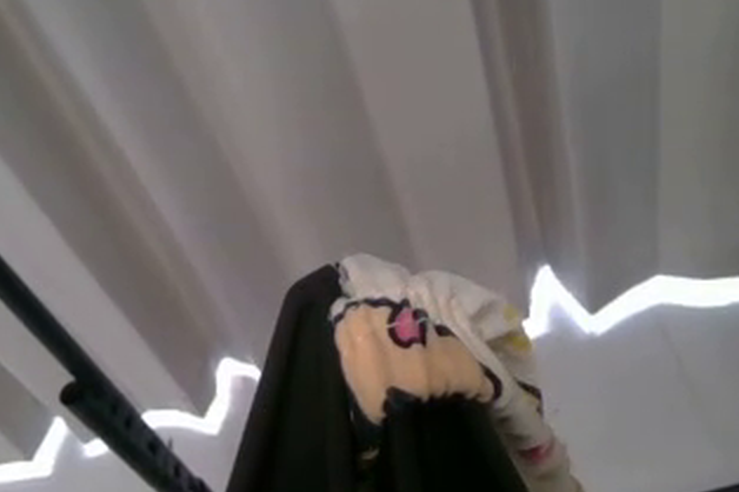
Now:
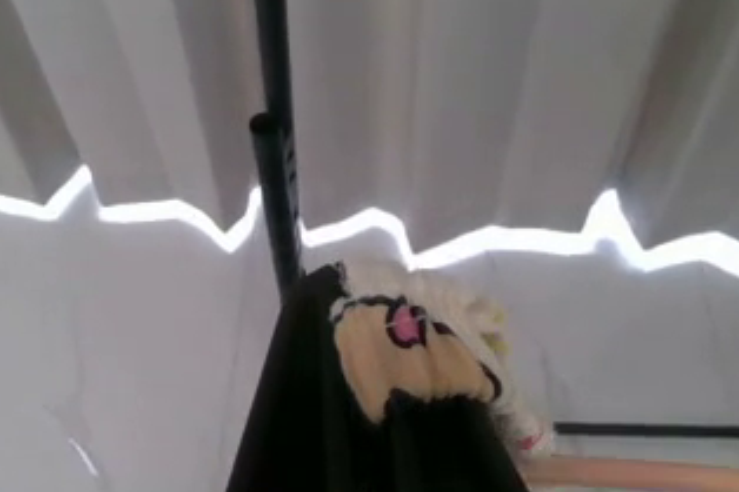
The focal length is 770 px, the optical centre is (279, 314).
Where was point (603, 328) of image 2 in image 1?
[582, 414]
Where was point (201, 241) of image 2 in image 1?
[182, 437]
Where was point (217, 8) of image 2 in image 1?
[111, 245]
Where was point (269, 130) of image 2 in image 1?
[81, 399]
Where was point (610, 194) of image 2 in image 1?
[545, 270]
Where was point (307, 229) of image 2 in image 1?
hidden
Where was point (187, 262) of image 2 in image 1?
hidden
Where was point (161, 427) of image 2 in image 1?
out of view
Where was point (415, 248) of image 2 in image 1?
hidden
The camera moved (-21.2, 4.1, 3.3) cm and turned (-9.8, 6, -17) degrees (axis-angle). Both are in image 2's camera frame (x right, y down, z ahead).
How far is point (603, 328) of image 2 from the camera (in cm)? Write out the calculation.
Match in image 1: (582, 414)
Lens distortion: small
Corrected for the turn = (582, 414) rotated by (9.8, -6, 17) degrees = (468, 351)
Parallax in x = 468 - 603 = -135 px
Pixels from centre = 468 - 279 = 189 px
Depth = (focal length · move right - pixels from centre · move ahead) / parallax = (770 · (-21.2) - 189 · 3.3) / (-135) = (-16324 - 623.7) / (-135) = -16947.7 / (-135) = 125.5 cm
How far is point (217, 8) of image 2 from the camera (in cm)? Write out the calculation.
Match in image 1: (111, 245)
Lens distortion: small
Corrected for the turn = (111, 245) rotated by (9.8, -6, 17) degrees = (67, 44)
Parallax in x = 67 - 217 = -150 px
Pixels from centre = 67 - 279 = -212 px
Depth = (focal length · move right - pixels from centre · move ahead) / parallax = (770 · (-21.2) - (-212) · 3.3) / (-150) = (-16324 - (-699.6)) / (-150) = -15624.4 / (-150) = 104.2 cm
